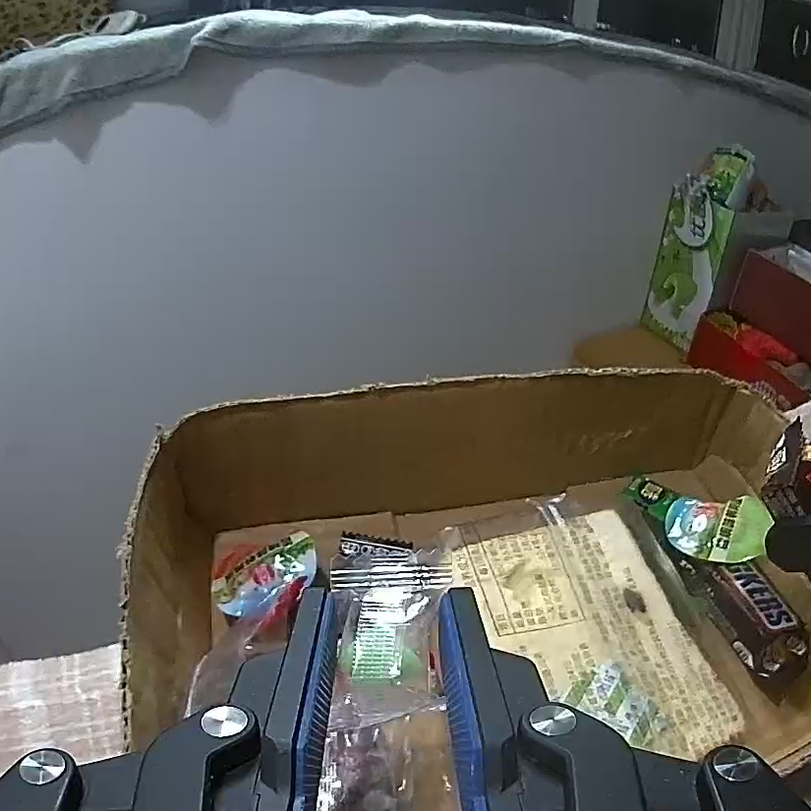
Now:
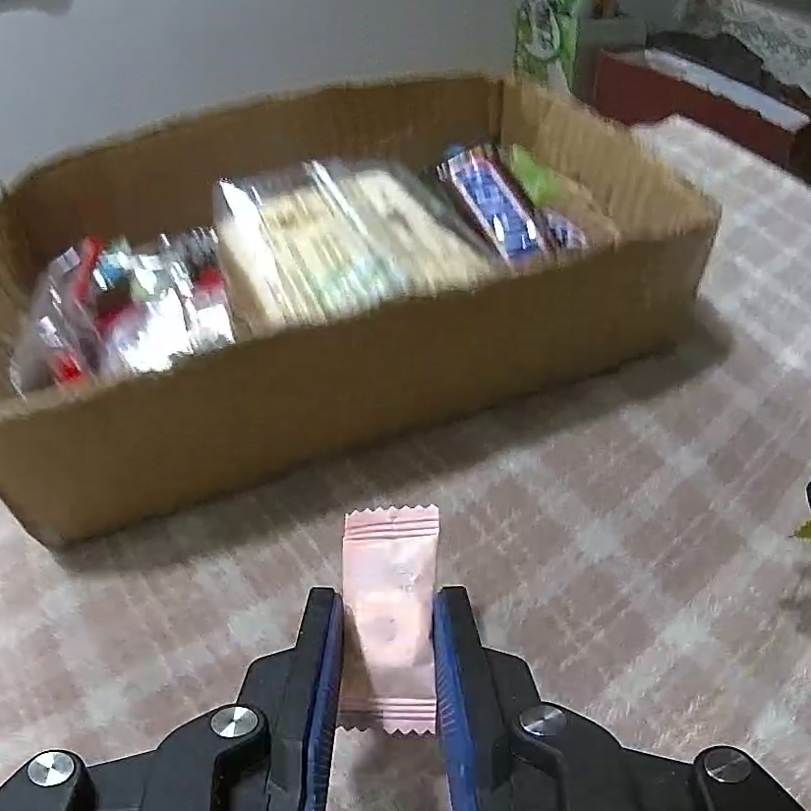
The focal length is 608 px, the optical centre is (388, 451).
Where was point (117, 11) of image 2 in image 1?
[278, 130]
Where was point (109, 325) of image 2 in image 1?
hidden
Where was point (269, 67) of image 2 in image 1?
[426, 222]
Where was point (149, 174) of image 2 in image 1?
[343, 443]
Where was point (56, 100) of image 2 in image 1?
[197, 217]
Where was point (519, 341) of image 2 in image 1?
hidden
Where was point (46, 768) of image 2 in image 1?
on the gripper
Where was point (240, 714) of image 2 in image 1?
on the gripper
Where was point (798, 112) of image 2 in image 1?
out of view
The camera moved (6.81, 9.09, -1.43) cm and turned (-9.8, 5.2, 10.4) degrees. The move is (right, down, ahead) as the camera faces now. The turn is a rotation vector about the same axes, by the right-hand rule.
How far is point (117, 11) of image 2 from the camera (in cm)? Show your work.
In image 1: (278, 130)
Lens distortion: too large to triangulate
Depth by eye ≈ 44.0 cm
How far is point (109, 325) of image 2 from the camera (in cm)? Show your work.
In image 1: hidden, so can't triangulate
Depth by eye ≈ 18.2 cm
